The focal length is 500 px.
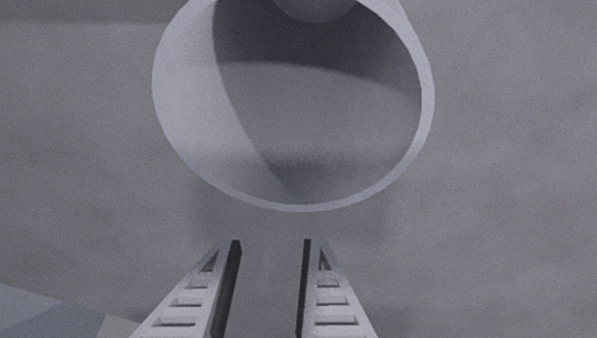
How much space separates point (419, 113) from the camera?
12.3cm

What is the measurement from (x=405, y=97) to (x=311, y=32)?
0.089 m

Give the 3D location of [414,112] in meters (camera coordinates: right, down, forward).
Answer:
(0.030, -0.015, 0.128)

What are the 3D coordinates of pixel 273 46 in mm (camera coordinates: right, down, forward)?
(-9, -48, 196)

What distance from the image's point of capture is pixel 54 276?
1.151 ft

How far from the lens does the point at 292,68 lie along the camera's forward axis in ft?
0.630

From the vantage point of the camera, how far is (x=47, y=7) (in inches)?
9.01

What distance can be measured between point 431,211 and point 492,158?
0.162 feet

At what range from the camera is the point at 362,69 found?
0.177 metres

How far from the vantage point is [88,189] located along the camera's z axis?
297 mm

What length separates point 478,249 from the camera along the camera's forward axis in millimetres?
307

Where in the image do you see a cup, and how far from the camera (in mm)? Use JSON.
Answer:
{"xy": [294, 80], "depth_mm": 187}

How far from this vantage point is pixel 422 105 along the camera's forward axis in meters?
0.120
